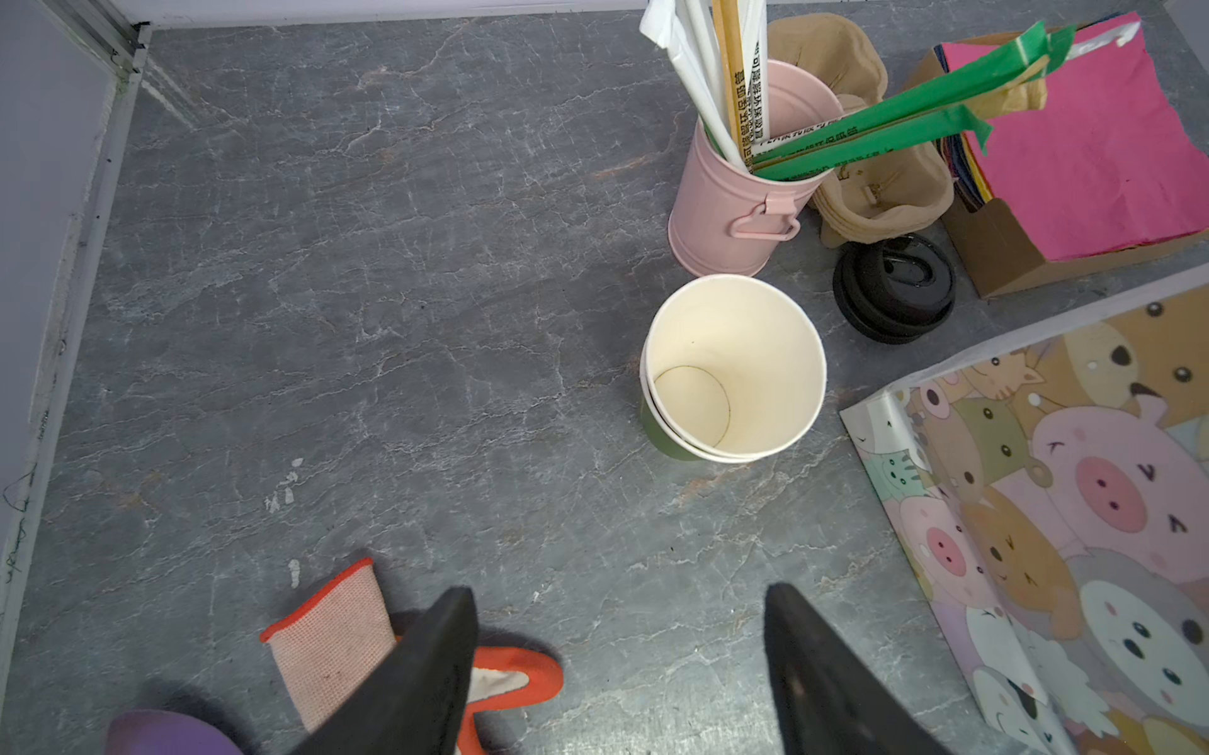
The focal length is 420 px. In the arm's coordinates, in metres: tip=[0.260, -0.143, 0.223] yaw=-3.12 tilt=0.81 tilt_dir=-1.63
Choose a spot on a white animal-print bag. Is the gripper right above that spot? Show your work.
White animal-print bag: pixel (1078, 523)
Where the gripper would land: (586, 559)
Offset right in the image ~ 0.204 m
Offset up in the image ~ 0.018 m
Image right, in the arm's axes = (cos(yaw), sin(yaw)) = (cos(-3.12), sin(-3.12)) = (-1.000, -0.022)
Image up, in the arm's axes = (-sin(yaw), cos(yaw)) = (0.022, -1.000)
Move = offset right * image right + offset up * image up = 0.204 * (-1.000, -0.022) + 0.018 * (0.022, -1.000) = (-0.204, -0.022) m
New position = tip + move = (0.260, -0.143) + (-0.204, -0.022) = (0.056, -0.165) m
Distance to move = sqrt((-0.204)**2 + (-0.022)**2) = 0.205 m
Lined up (within 0.02 m)? 0.205 >= 0.02, so no
